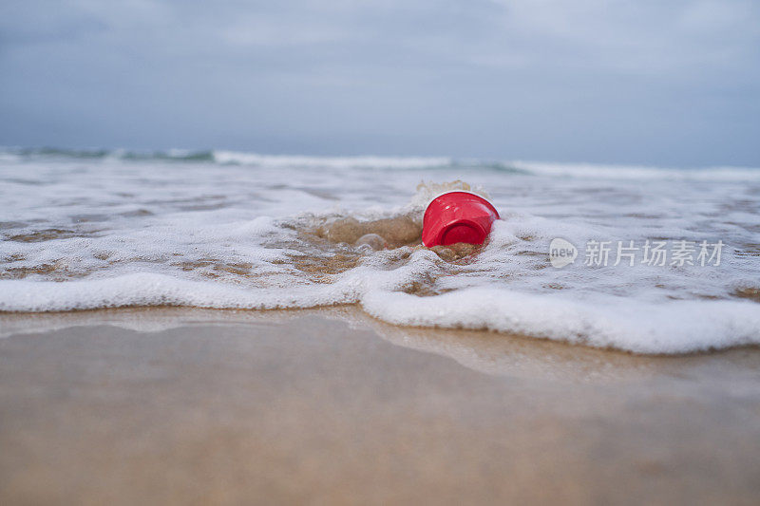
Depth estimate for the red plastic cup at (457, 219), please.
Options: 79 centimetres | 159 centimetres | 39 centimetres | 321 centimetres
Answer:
79 centimetres
